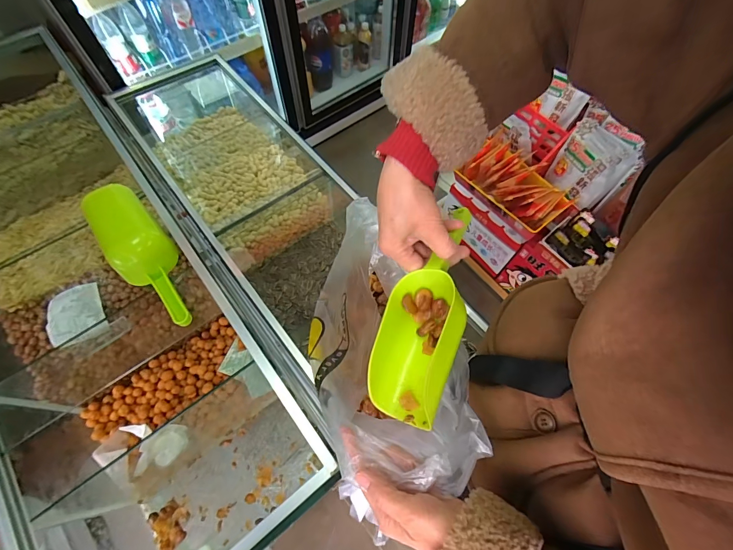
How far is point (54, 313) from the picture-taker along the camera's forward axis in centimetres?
51.8

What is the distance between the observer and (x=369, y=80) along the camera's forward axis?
1.681 meters

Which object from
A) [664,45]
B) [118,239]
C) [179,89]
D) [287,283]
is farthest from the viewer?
[179,89]

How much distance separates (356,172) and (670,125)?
1666 mm

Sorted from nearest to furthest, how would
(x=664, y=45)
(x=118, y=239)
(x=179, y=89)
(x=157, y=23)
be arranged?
(x=664, y=45)
(x=118, y=239)
(x=157, y=23)
(x=179, y=89)

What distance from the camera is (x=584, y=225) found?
82.3 centimetres

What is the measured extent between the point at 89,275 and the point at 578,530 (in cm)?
71.4

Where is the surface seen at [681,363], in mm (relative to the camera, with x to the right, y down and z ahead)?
(148, 42, 165)

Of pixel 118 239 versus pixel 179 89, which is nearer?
pixel 118 239

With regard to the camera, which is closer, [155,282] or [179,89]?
[155,282]

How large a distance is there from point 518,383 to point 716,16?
29.7 cm

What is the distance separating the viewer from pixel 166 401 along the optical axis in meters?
0.557

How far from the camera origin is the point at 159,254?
0.459m

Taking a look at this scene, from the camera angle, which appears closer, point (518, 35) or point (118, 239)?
point (518, 35)

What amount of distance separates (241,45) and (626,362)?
151.7cm

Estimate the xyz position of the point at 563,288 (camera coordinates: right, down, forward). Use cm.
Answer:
(21.3, 1.4, 37.8)

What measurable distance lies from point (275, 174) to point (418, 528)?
2.553ft

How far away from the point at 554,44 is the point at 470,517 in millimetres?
391

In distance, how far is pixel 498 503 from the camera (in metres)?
0.298

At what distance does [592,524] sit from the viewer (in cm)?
27.9

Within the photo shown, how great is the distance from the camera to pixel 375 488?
0.295 meters

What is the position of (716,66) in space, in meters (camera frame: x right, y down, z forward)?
(0.195, -0.116, 0.195)

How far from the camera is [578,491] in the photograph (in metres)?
0.293
